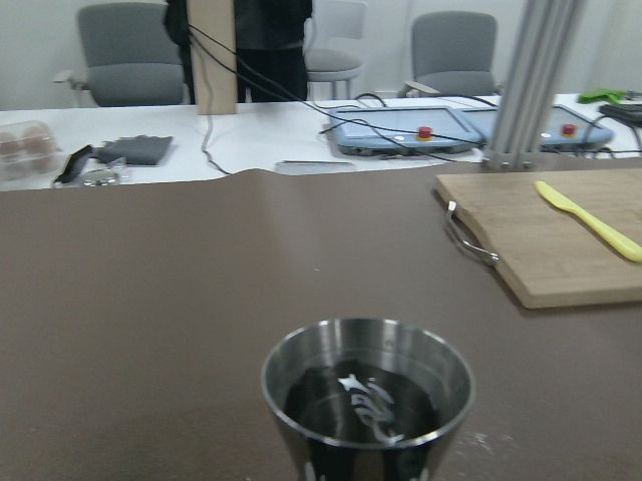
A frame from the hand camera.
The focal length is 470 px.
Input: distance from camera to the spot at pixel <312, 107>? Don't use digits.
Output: One hundred thirteen centimetres.
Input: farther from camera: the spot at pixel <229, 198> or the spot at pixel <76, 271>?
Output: The spot at pixel <229, 198>.
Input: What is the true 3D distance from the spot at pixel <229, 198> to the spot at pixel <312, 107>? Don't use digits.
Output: Sixty-five centimetres.
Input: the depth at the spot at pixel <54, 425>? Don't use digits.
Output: Thirty centimetres.
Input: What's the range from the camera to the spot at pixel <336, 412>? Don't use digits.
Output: Twenty-two centimetres.
